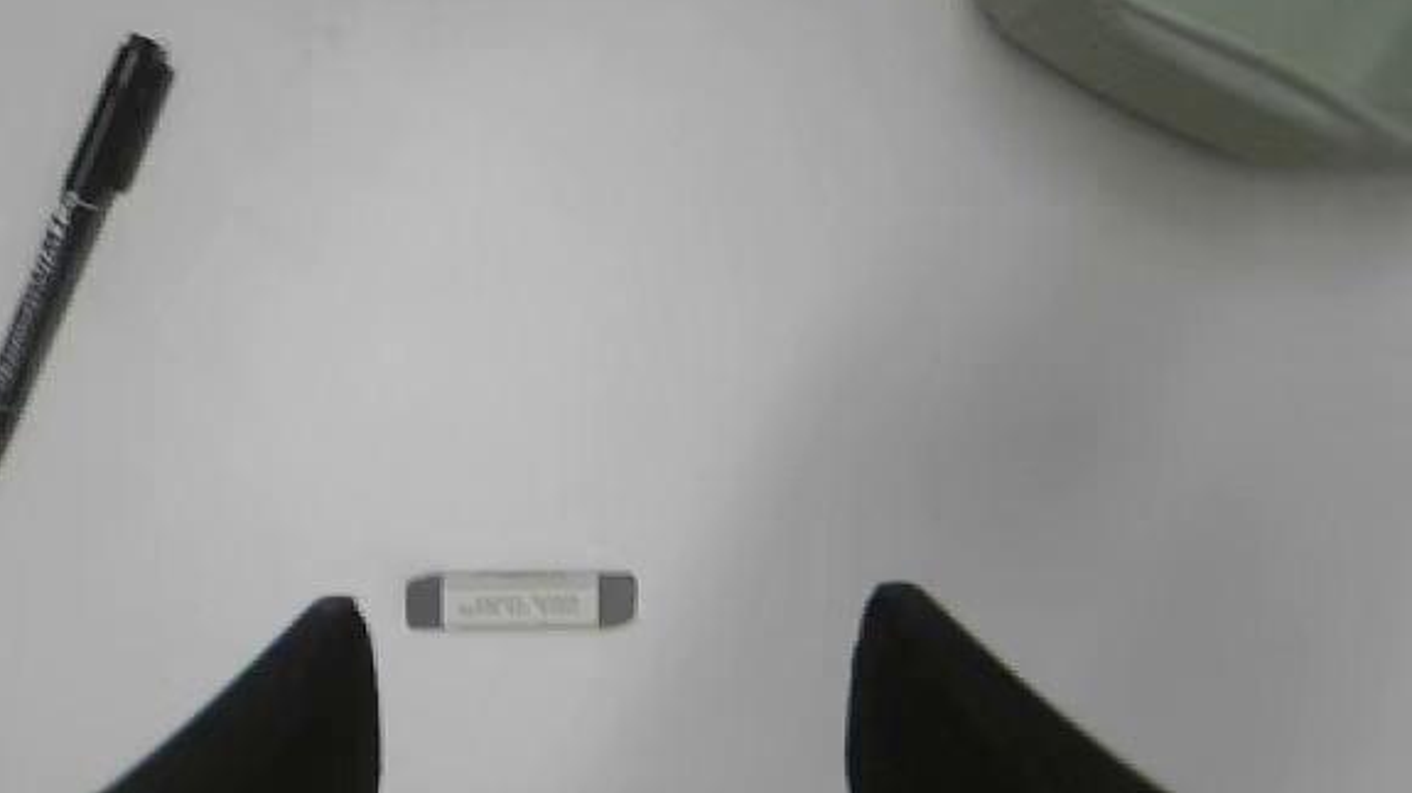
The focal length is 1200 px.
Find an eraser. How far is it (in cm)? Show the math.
Location: (460, 602)
Opposite edges: (406, 601), (637, 601)
Size in pixels = 637 - 406 = 231 px
Real size: about 6.6 cm
Distance = focal length * real size / size in pixels = 1200 * 6.6 / 231 = 34.3 cm
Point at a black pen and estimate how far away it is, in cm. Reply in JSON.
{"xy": [138, 82], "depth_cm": 33.1}
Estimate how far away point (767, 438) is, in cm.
34.7
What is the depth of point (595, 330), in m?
0.34
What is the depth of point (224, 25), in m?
0.34
